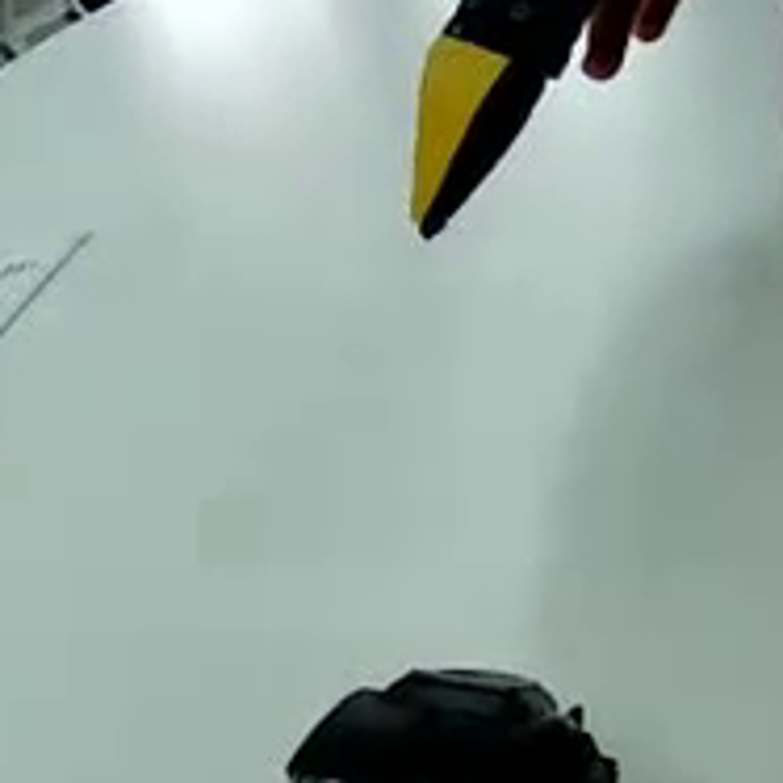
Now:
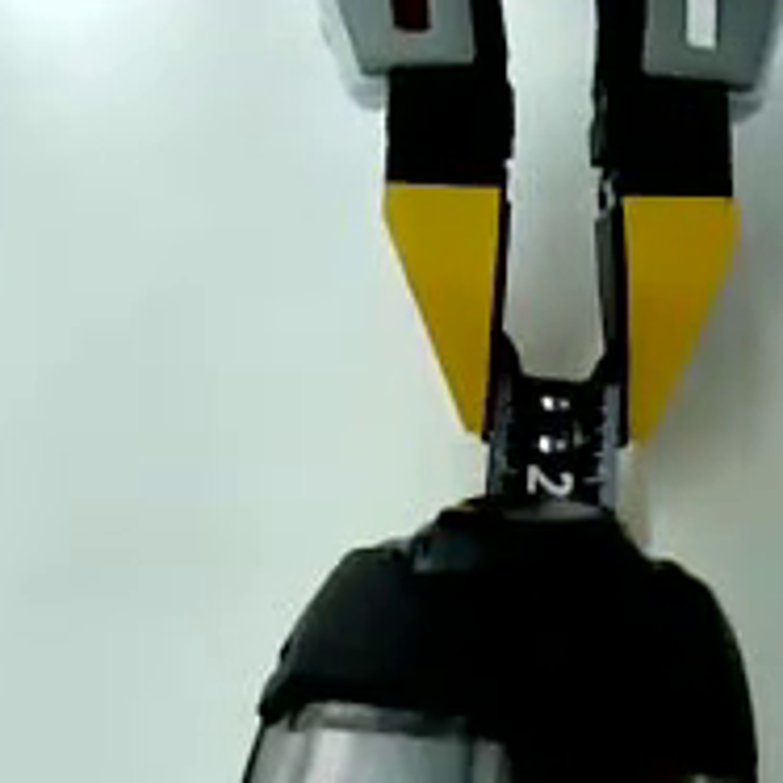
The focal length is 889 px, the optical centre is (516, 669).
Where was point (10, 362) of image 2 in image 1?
[153, 499]
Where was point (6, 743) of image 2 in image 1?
out of view
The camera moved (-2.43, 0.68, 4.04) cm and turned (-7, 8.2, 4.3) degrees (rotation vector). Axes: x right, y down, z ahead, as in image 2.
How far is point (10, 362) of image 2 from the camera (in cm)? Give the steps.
Match in image 1: (153, 499)
Lens distortion: too large to triangulate
Depth by eye ≈ 20.7 cm
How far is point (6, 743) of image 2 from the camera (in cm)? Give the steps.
Match in image 1: out of view, so can't triangulate
Depth by eye ≈ 15.5 cm
